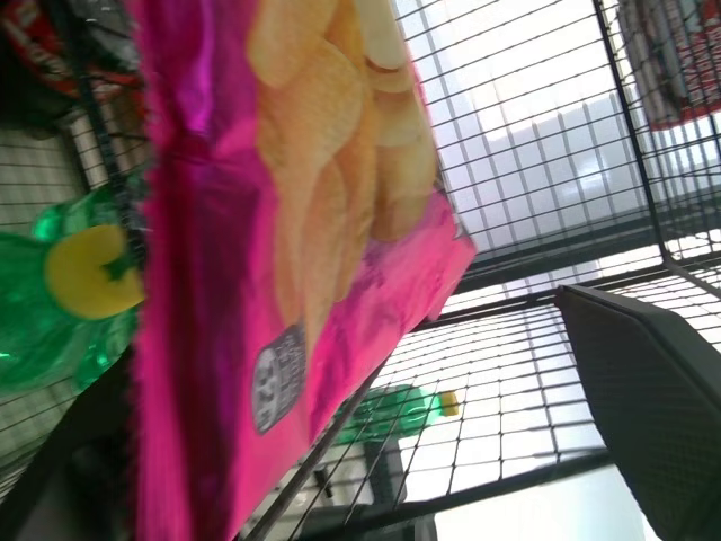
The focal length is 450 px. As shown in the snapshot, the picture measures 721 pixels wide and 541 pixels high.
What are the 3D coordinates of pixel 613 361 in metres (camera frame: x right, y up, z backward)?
(0.047, -0.017, -0.081)

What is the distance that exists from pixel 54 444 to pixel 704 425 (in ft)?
0.297

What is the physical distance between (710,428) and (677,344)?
1.3 cm

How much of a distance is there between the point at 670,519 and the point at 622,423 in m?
0.016

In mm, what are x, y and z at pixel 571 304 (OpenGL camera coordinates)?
(47, -8, -96)

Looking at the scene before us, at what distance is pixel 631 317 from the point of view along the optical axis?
0.074 metres

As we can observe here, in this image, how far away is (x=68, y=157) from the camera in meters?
0.353

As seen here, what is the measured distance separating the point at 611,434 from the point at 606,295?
0.087ft

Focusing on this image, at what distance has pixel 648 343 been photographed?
0.069m

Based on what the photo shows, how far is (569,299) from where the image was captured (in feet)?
0.316

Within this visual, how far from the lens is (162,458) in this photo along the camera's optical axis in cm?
6.3

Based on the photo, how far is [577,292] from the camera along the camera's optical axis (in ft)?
0.310

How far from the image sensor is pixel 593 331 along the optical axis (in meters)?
0.088

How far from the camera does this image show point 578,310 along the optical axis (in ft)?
0.305

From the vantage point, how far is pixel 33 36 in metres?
0.233

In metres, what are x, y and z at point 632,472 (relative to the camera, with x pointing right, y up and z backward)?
(0.049, -0.036, -0.077)
